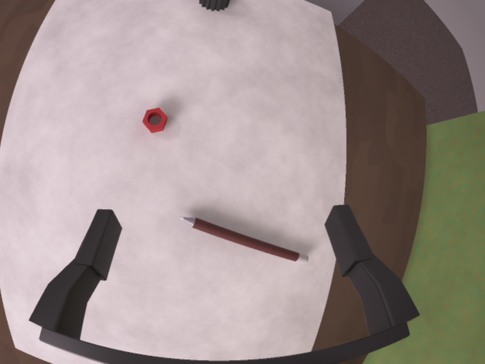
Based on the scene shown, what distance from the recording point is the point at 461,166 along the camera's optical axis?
0.971 feet

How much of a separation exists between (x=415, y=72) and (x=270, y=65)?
2.562 metres

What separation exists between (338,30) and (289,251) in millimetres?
304

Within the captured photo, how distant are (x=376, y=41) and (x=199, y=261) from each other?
230.1 cm

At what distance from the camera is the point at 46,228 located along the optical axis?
0.498 feet

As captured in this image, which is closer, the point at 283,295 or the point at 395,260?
the point at 283,295

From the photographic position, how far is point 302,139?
8.86 inches

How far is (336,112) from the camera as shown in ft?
0.788

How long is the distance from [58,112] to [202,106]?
0.147 meters

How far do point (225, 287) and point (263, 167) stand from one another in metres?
0.121

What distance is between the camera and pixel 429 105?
1732 mm

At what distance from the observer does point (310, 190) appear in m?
0.226

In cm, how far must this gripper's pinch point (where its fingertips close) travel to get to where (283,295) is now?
15.9

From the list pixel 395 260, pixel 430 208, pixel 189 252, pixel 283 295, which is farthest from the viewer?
pixel 430 208

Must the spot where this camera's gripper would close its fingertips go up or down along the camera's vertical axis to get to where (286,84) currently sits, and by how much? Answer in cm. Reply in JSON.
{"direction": "up", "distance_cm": 12.2}

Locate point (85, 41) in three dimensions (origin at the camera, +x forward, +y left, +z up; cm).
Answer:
(16.5, 16.4, 15.5)

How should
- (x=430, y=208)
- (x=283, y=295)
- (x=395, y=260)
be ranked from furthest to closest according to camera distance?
(x=430, y=208) → (x=395, y=260) → (x=283, y=295)

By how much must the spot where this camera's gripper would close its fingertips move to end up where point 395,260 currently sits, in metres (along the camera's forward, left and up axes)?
(0.164, -0.241, -0.097)

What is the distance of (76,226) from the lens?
0.162 m

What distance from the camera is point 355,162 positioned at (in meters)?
0.246

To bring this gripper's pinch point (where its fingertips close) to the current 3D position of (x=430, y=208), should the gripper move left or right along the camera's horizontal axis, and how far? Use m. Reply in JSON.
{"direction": "right", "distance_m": 0.406}

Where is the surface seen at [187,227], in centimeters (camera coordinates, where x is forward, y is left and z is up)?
(19.1, 4.9, -4.1)

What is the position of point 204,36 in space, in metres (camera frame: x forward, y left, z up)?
(0.201, 0.036, 0.155)

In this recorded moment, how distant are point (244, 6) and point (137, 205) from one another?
0.846 feet

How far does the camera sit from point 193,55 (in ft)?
0.648
